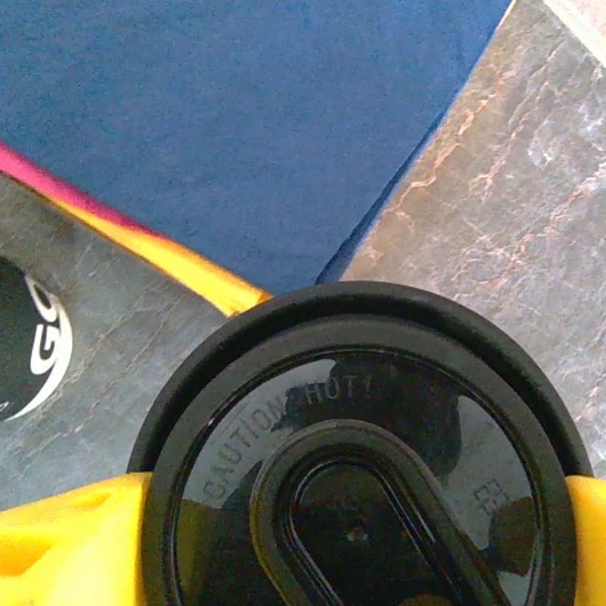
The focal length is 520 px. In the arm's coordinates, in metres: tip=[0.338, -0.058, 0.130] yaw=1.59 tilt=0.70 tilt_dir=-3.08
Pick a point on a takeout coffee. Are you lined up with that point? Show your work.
Takeout coffee: at (357, 486)
Where the gripper would land if it went straight down: (363, 502)
Gap right in the image ≈ -0.001 m
Gap up in the image ≈ 0.004 m
Image right, in the arm's axes = (cos(yaw), sin(yaw)) = (cos(1.59), sin(1.59)) = (-0.019, 1.000)
Image up, in the arm's axes = (-sin(yaw), cos(yaw)) = (-1.000, -0.019)
Move = gap right × image right + gap up × image up = -0.001 × (-0.019, 1.000) + 0.004 × (-1.000, -0.019) = (-0.004, -0.001) m
New position = tip + move = (0.338, -0.058) + (-0.004, -0.001) = (0.334, -0.059) m
Distance to move = √((-0.004)² + (-0.001)²) = 0.004 m
Lined up (within 0.02 m)? 0.004 < 0.02, so yes
